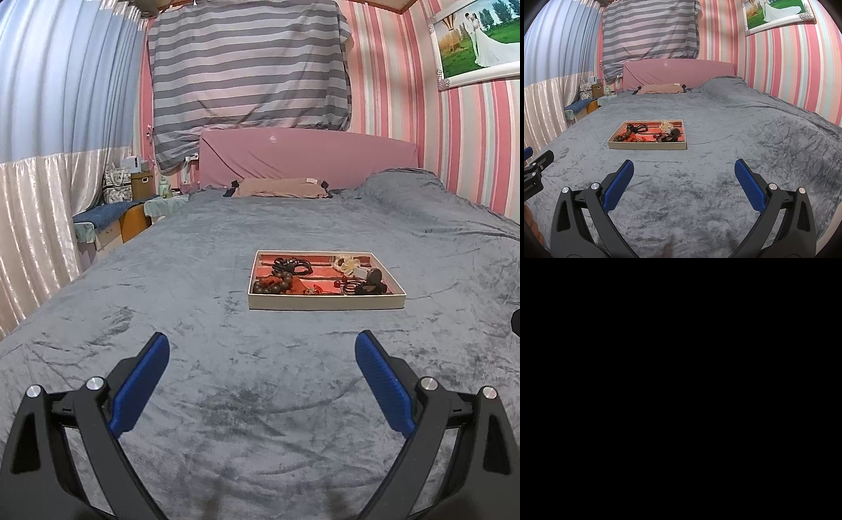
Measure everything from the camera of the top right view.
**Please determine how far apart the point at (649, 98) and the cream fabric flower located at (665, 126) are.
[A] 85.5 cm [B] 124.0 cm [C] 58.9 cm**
A

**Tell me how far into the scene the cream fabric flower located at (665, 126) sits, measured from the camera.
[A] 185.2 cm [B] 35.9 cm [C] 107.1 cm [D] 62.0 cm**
D

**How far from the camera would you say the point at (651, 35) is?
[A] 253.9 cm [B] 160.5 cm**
B

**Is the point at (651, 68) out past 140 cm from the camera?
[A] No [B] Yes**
B

